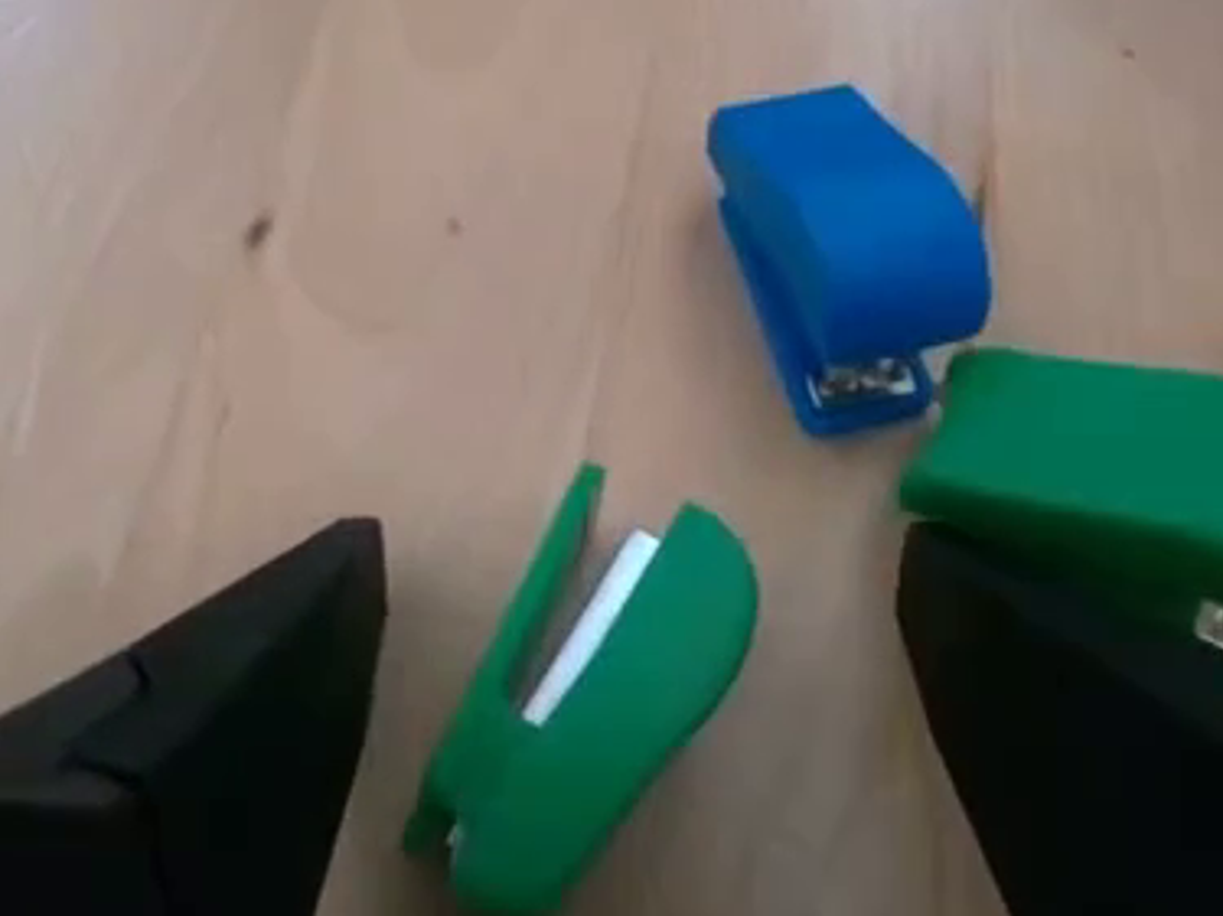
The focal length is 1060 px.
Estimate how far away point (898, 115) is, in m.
0.127
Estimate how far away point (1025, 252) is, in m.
0.118
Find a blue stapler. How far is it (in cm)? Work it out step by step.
Pixel: (846, 216)
Edge pixels: (803, 93), (920, 411)
Size in pixels = sqrt((920 - 803)^2 + (411 - 93)^2) = 339 px
Real size ≈ 3.4 cm
Depth = focal length * real size / size in pixels = 1060 * 3.4 / 339 = 10.6 cm
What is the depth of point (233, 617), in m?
0.080
